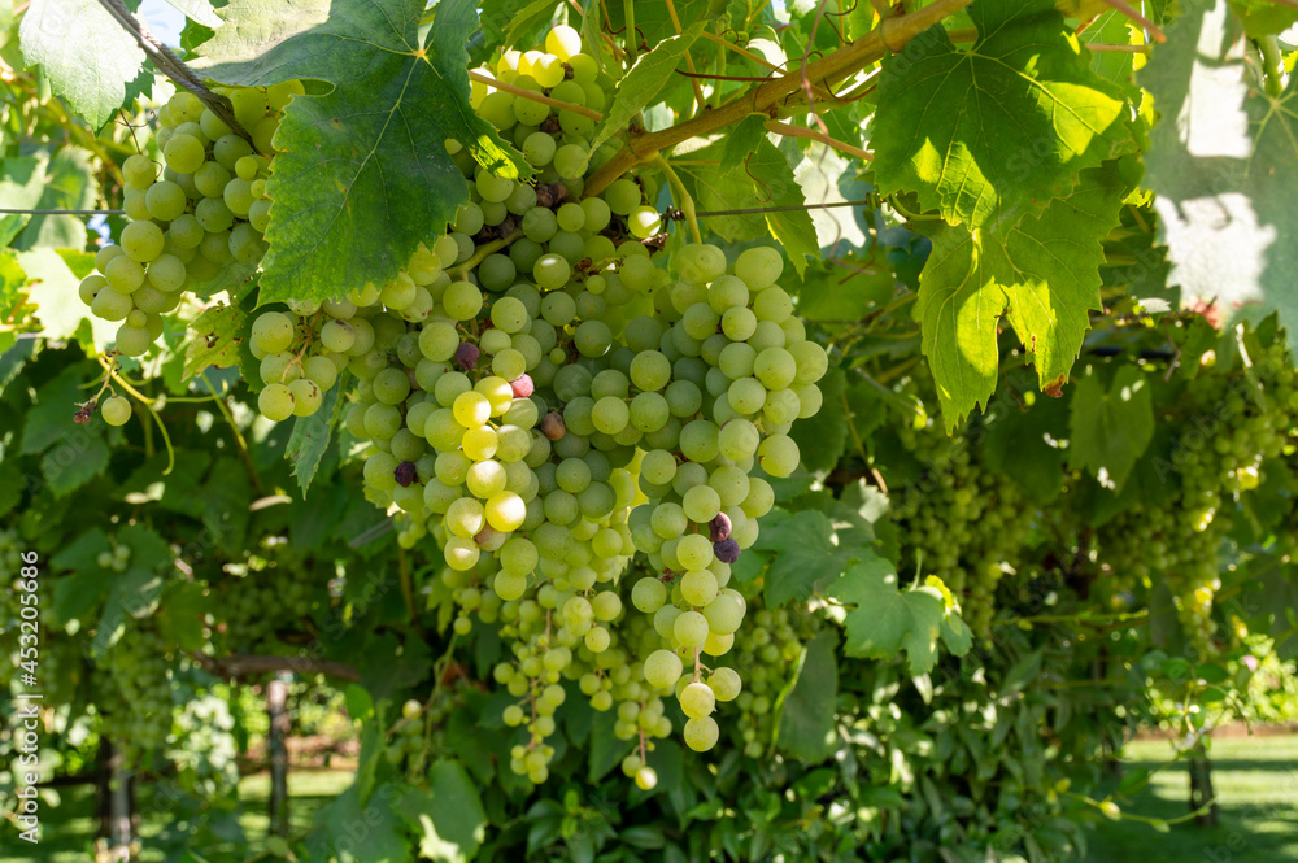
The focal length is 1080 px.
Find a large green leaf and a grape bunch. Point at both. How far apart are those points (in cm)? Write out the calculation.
Large green leaf: pixel (1014, 290), depth ≈ 47.1 cm
Grape bunch: pixel (567, 417), depth ≈ 41.8 cm
Difference across the image ≈ 20.0 cm
Depth difference = 47.1 - 41.8 = 5.3 cm
Distance = sqrt(difference across the image^2 + depth difference^2) = sqrt(20.0^2 + 5.3^2) = 20.7 cm
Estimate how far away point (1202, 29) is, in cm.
37.2
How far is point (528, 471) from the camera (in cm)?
40.7
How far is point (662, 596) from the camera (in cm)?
39.6
